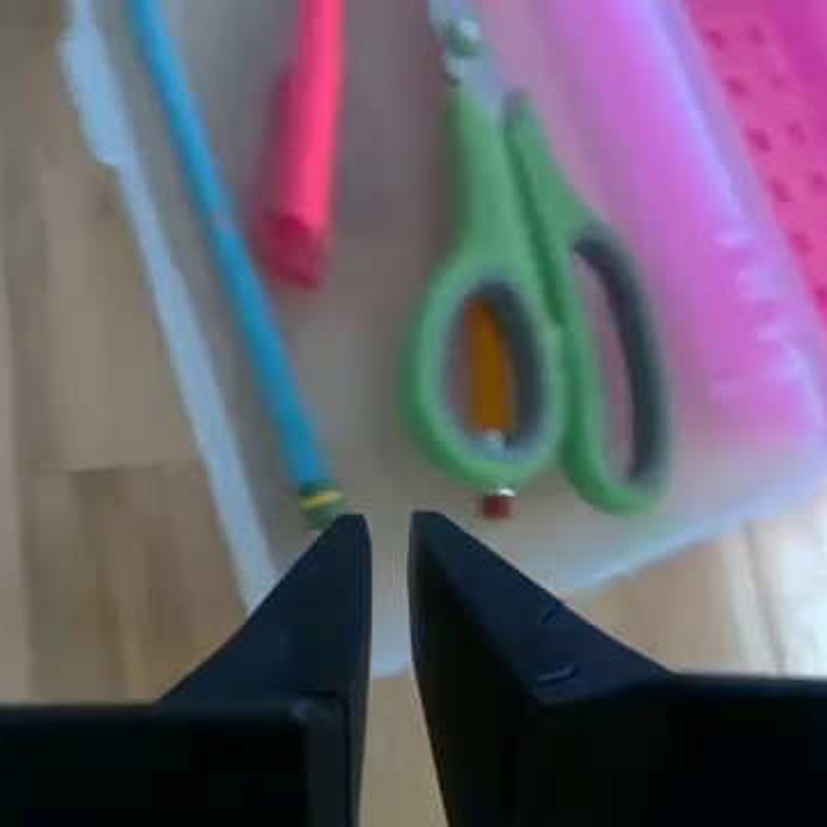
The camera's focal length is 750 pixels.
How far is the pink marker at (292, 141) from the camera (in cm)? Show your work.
Physical size: about 1.6 cm
Edge pixels: (265, 140), (336, 145)
Apparent size = sqrt((336 - 265)^2 + (145 - 140)^2) = 71 px
Distance from the camera = focal length * physical size / apparent size = 750 * 1.6 / 71 = 16.9 cm
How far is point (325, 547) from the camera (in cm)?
9.1
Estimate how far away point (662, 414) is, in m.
0.17
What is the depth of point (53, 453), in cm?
14.6
